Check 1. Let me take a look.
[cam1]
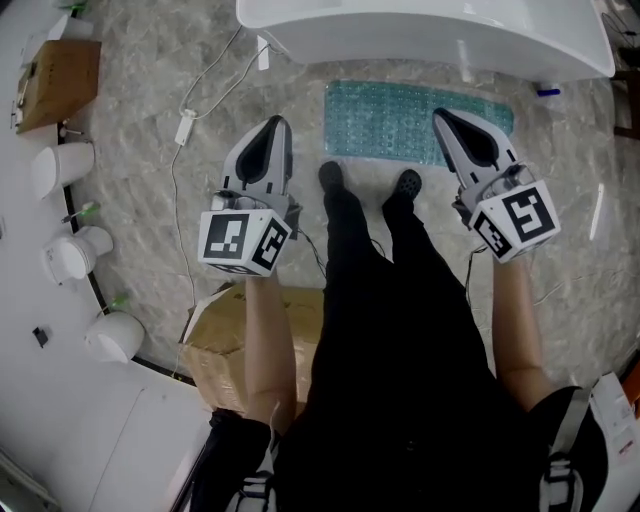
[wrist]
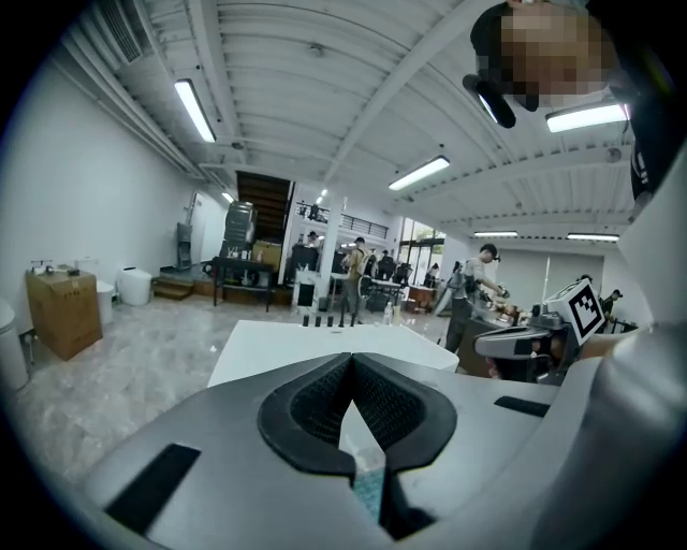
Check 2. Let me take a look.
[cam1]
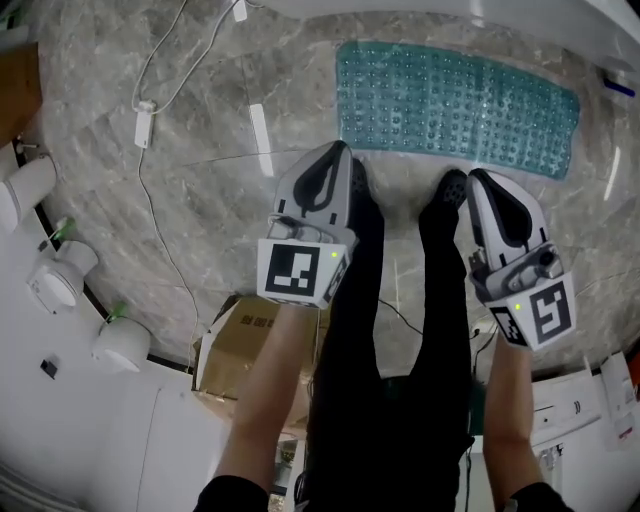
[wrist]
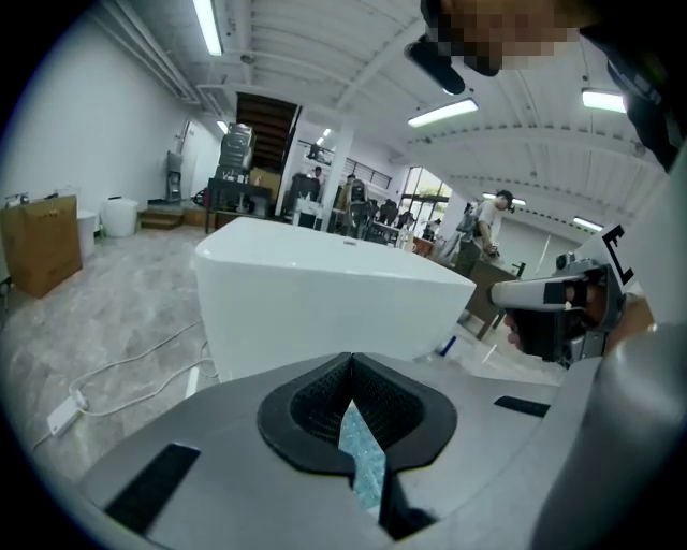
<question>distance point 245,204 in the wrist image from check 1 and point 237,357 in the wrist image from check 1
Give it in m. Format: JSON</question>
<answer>{"value_m": 3.4}</answer>
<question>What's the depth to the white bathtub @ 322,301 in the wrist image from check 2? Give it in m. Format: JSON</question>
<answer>{"value_m": 0.5}</answer>
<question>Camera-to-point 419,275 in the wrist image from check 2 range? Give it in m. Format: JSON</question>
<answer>{"value_m": 0.6}</answer>
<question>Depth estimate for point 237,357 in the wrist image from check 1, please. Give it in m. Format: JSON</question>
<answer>{"value_m": 0.7}</answer>
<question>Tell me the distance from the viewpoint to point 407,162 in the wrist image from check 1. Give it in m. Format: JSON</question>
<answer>{"value_m": 2.3}</answer>
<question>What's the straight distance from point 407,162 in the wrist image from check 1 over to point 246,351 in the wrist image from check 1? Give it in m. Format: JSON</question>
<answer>{"value_m": 3.2}</answer>
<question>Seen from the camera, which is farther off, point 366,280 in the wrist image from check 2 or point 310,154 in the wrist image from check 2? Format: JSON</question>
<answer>{"value": "point 310,154 in the wrist image from check 2"}</answer>
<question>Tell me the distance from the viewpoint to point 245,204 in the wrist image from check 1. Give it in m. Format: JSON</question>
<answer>{"value_m": 3.0}</answer>
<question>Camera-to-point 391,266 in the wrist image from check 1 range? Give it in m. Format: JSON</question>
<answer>{"value_m": 4.6}</answer>
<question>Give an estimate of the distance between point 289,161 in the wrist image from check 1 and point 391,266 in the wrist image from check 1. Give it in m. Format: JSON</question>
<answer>{"value_m": 3.6}</answer>
